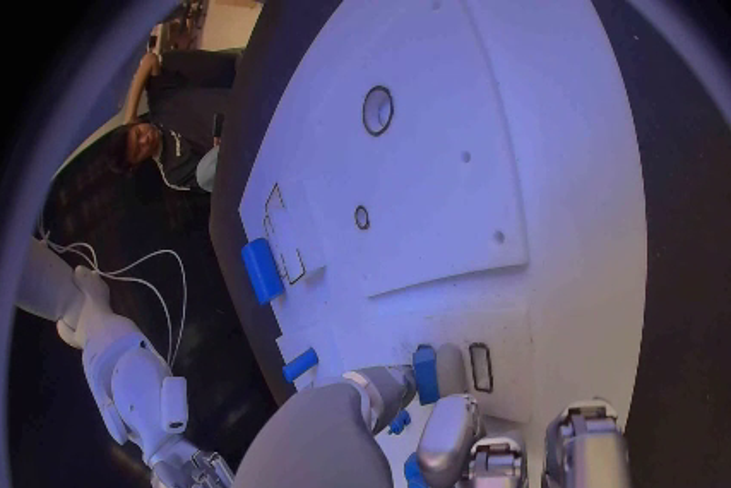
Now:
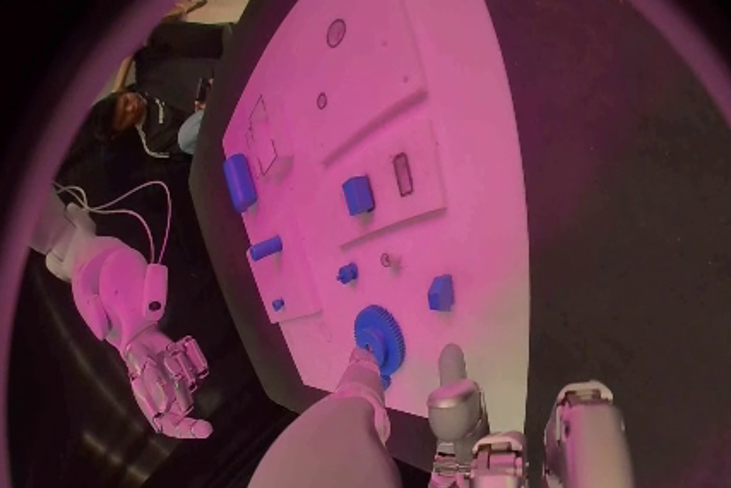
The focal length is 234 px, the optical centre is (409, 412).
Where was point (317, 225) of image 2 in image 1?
[361, 358]
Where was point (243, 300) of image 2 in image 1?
[274, 367]
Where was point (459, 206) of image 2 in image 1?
[544, 419]
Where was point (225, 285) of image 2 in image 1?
[253, 343]
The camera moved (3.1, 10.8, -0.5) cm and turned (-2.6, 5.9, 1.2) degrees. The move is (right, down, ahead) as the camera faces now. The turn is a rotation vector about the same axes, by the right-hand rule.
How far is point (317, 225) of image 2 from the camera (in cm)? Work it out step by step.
In image 1: (361, 358)
Lens distortion: too large to triangulate
Depth ≈ 20.0 cm
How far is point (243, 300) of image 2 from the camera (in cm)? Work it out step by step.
In image 1: (274, 367)
Lens distortion: too large to triangulate
Depth ≈ 41.3 cm
